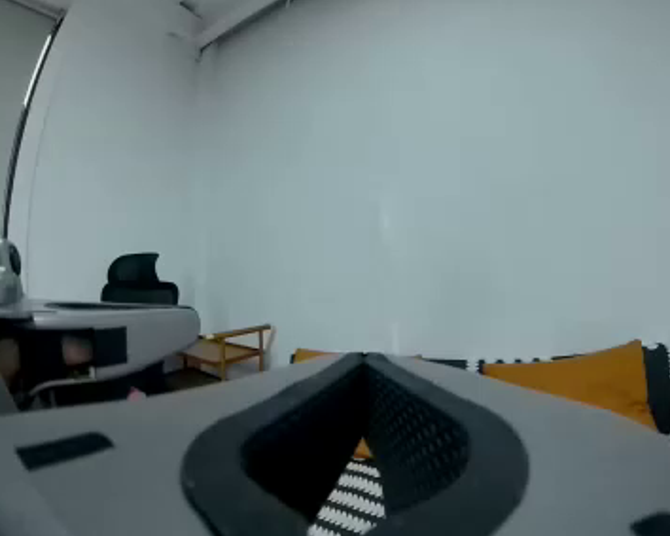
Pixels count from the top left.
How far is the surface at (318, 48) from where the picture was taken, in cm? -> 122.0 cm
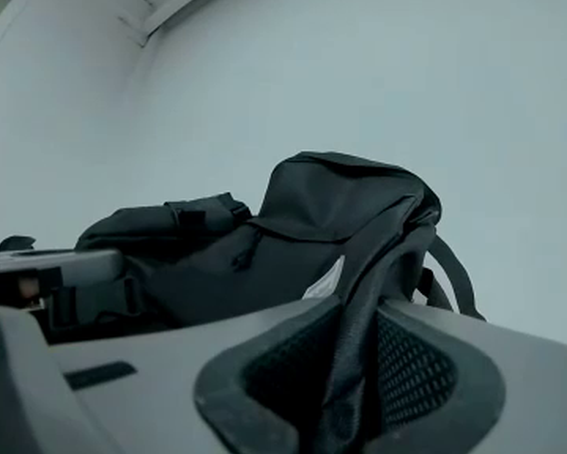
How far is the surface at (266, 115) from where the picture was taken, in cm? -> 69.0 cm
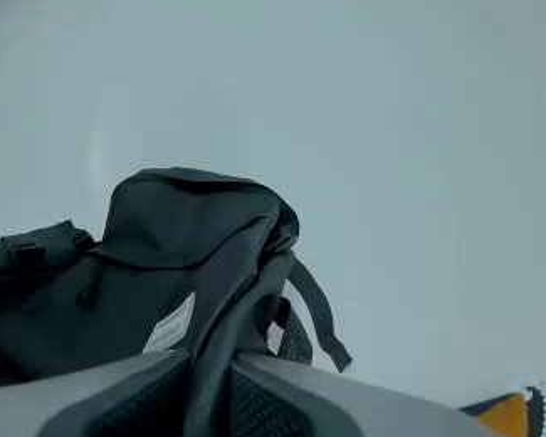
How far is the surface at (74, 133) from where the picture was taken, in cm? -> 45.5 cm
